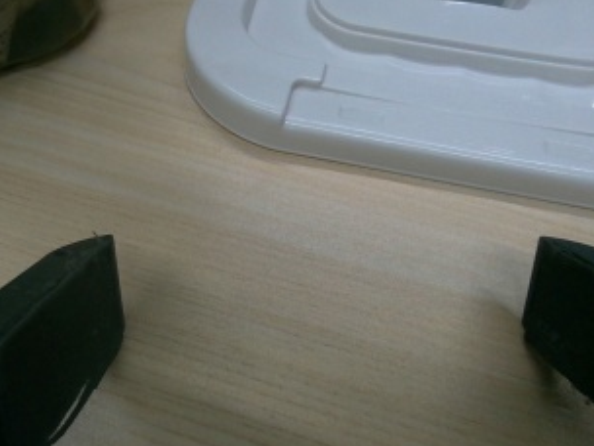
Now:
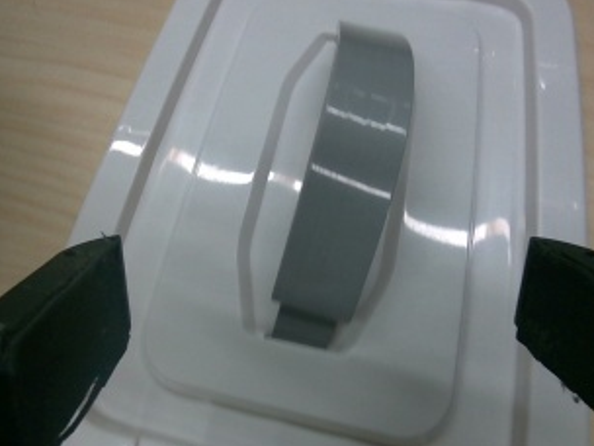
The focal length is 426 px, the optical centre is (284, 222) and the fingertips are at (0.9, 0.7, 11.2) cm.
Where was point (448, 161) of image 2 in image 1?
out of view
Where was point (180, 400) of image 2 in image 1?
[357, 54]
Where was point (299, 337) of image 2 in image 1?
out of view
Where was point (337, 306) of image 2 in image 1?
out of view
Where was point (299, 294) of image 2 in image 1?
out of view
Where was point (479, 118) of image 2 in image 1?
out of view
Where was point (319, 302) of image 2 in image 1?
out of view
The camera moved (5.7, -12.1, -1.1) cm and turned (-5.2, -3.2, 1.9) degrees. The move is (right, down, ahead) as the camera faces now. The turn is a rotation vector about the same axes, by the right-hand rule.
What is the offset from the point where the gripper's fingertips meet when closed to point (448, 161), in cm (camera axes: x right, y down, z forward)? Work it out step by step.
In image 1: out of view, so can't triangulate
Depth ≈ 16.3 cm
Right of the camera = (x - centre x) × depth / focal length = (448 - 284) × 16.3 / 426 = 6.3 cm
Down from the camera = (y - centre y) × depth / focal length = (161 - 222) × 16.3 / 426 = -2.3 cm
Offset = (right, down, depth) - fingertips = (6.3, -2.3, 16.3) - (0.9, 0.7, 11.2) = (5.4, -3.0, 5.1) cm
Between the fingers? no
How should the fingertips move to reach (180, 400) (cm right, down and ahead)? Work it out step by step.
In image 1: (357, 54)
Lens distortion: small
Corrected for the turn = (357, 54) rotated by (5.2, 3.2, -1.9) degrees = (379, 2)
Disparity in y = 2 - 400 = -398 px
Pixels from centre = 2 - 222 = -220 px
Depth = (focal length × move down - pixels from centre × move ahead) / disparity = (426 × (-12.1) - (-220) × (-1.1)) / (-398) = (-5154.6 - 242) / (-398) = -5396.6 / (-398) = 13.6 cm
Right of the camera = (x - centre x) × depth / focal length = (180 - 284) × 13.6 / 426 = -3.3 cm
Down from the camera = (y - centre y) × depth / focal length = (400 - 222) × 13.6 / 426 = 5.7 cm
Offset = (right, down, depth) - fingertips = (-3.3, 5.7, 13.6) - (0.9, 0.7, 11.2) = (-4.2, 5.0, 2.4) cm
Between the fingers? no
